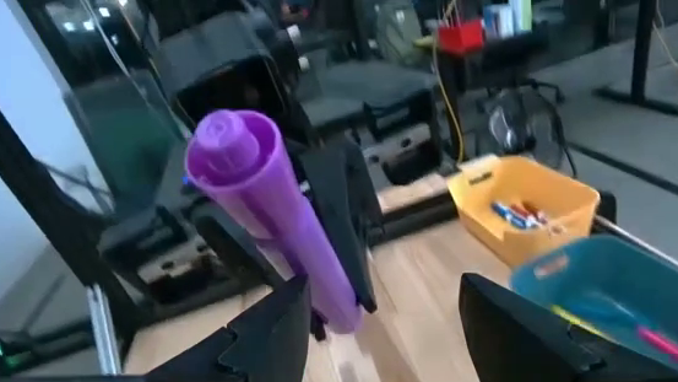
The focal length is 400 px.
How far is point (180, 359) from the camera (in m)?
0.064
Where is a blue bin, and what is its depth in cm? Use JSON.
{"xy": [602, 278], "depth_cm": 48.0}
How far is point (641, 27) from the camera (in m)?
2.781
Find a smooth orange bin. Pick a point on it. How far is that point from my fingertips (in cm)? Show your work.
Where the fingertips would meet: at (390, 289), depth ≈ 10.9 cm
Smooth orange bin: at (509, 179), depth ≈ 69.7 cm
Ahead = object depth - fingertip depth = 69.7 - 10.9 = 58.8 cm
Right of the fingertips ≈ 26.6 cm
Down from the fingertips ≈ -9.2 cm
Distance = √(ahead² + right² + down²) = √(58.8² + 26.6² + (-9.2)²) = 65.2 cm
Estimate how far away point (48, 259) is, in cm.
319.3
